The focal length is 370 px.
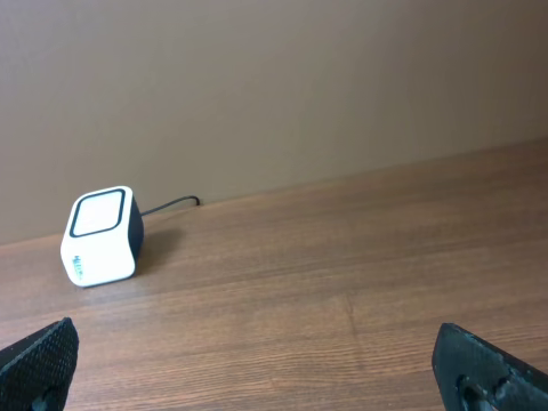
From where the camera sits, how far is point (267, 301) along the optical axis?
0.383 meters

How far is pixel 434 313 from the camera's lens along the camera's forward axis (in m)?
0.329

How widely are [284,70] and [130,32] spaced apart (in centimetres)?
22.4

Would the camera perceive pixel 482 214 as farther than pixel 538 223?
Yes

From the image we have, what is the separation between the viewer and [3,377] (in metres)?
0.066

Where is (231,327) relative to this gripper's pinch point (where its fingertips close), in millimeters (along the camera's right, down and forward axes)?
(-37, 84, 265)

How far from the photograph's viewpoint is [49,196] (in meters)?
0.613

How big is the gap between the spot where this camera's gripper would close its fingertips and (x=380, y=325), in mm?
263

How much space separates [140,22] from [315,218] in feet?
1.195

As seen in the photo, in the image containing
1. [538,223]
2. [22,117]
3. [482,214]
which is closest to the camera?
[538,223]

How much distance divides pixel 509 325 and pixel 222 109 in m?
0.445

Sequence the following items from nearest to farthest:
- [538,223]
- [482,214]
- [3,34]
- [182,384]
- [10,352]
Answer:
[10,352]
[182,384]
[538,223]
[482,214]
[3,34]

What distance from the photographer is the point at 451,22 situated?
0.524 metres

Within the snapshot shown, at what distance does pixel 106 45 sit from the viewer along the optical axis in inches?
20.15

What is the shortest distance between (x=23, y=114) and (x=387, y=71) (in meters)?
0.557

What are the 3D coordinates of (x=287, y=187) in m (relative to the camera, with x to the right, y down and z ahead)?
(0.021, -0.030, 0.626)

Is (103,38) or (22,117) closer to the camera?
(103,38)

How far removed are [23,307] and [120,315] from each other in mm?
157

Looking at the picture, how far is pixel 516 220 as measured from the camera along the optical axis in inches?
16.88

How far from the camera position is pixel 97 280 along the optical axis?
0.463 m

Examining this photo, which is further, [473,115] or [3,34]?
[473,115]

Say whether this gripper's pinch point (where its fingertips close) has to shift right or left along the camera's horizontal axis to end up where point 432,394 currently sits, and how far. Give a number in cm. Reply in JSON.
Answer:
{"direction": "right", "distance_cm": 11.6}

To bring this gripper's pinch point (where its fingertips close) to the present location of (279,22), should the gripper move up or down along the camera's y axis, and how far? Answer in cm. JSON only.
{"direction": "up", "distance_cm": 28.9}

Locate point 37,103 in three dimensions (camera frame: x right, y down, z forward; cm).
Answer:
(-36.1, -15.6, 54.2)

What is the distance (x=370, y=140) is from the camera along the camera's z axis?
23.52 inches

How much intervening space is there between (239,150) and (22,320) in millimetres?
374

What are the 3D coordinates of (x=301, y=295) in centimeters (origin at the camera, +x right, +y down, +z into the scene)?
(2.8, 9.2, 38.3)
